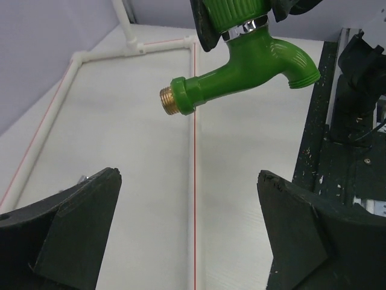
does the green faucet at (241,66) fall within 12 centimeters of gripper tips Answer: yes
